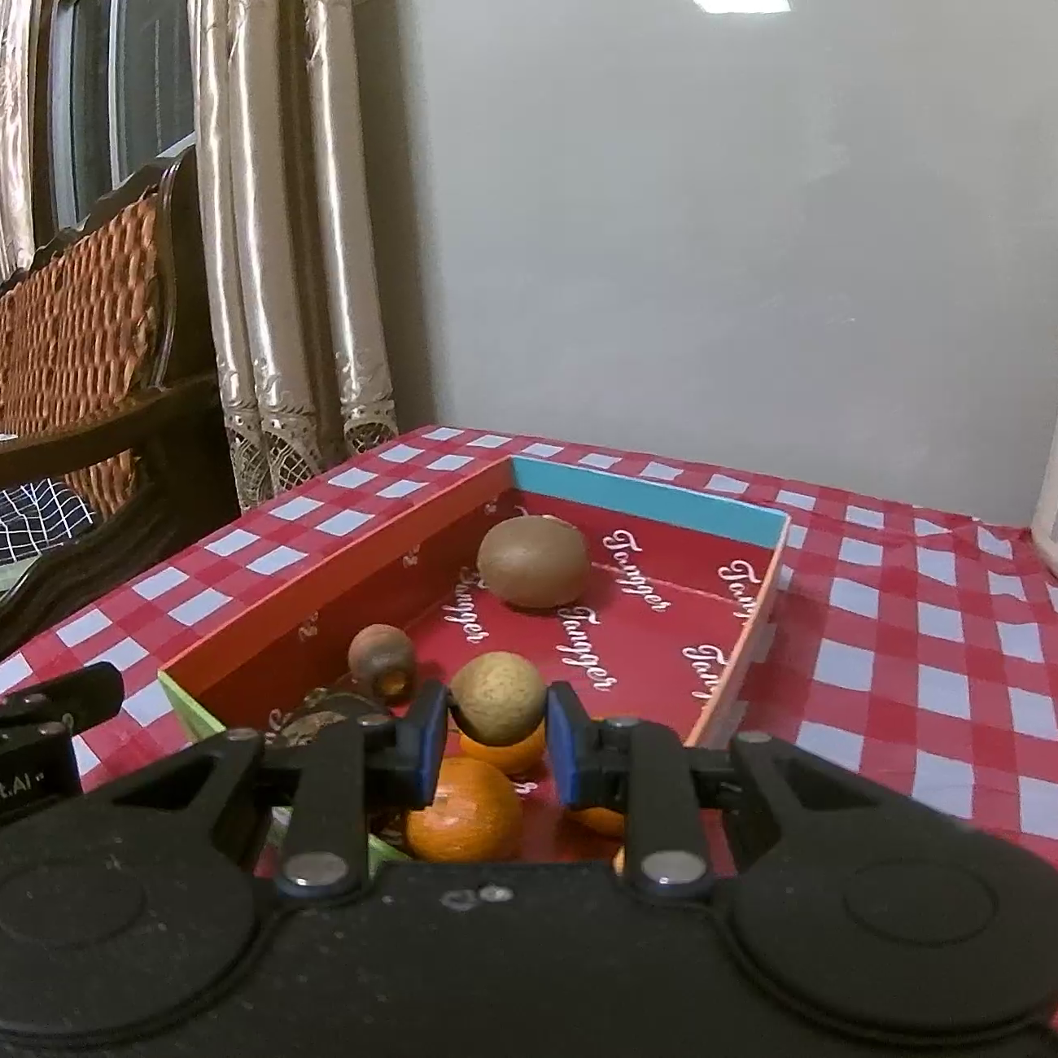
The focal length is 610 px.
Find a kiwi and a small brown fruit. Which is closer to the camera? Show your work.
Kiwi: at (533, 565), depth ≈ 29.5 cm
Small brown fruit: at (382, 658), depth ≈ 24.4 cm
Depths: 24.4 < 29.5
Answer: small brown fruit
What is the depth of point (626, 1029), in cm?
3.6
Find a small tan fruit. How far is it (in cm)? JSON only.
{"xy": [498, 699], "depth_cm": 12.4}
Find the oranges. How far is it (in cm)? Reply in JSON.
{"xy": [463, 806], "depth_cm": 16.7}
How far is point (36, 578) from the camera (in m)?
0.580
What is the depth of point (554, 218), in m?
0.509
